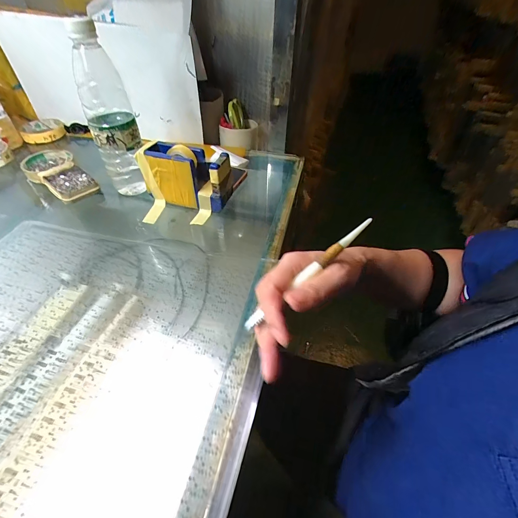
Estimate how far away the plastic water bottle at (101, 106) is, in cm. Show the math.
Edges: (76, 16), (136, 195)
Real size: about 27.7 cm
Apparent size = sqrt((136 - 76)^2 + (195 - 16)^2) = 189 px
Focal length: about 290 px
Distance from the camera = focal length * real size / apparent size = 290 * 27.7 / 189 = 42.5 cm
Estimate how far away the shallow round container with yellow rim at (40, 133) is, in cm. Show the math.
Edges: (20, 134), (64, 129)
Real size: about 10.1 cm
Apparent size = sqrt((64 - 20)^2 + (134 - 129)^2) = 44 px
Distance from the camera = focal length * real size / apparent size = 290 * 10.1 / 44 = 66.6 cm
